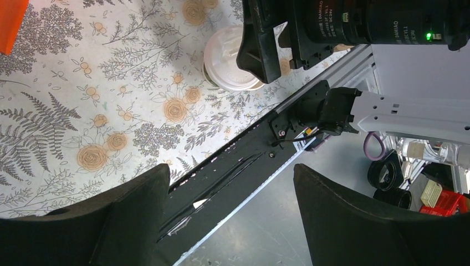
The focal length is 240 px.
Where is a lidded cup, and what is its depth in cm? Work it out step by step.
Position in the image: (230, 58)
Edges: (217, 32), (239, 91)
Apparent size = sqrt((239 - 217)**2 + (91 - 32)**2) = 63 px
Physical size ~ 8.5 cm
Depth = focal length * physical size / apparent size = 240 * 8.5 / 63 = 32.4 cm
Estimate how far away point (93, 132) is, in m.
0.355
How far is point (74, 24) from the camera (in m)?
0.328
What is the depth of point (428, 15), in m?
0.150
